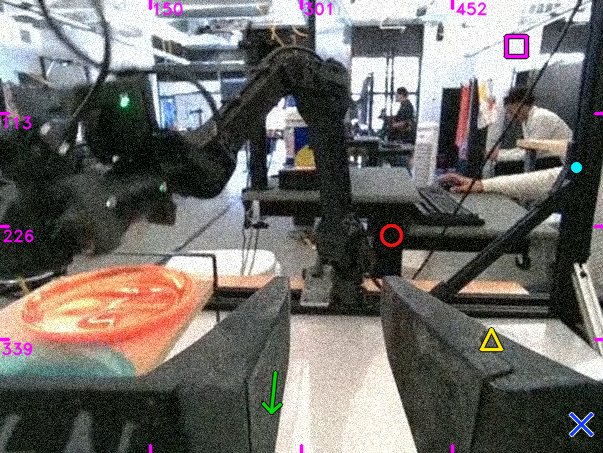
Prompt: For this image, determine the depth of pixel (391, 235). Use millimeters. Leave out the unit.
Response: 1029

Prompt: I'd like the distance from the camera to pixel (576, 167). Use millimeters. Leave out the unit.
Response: 622

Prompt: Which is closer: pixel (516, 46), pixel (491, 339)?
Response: pixel (491, 339)

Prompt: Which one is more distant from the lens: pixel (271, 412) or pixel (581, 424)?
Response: pixel (271, 412)

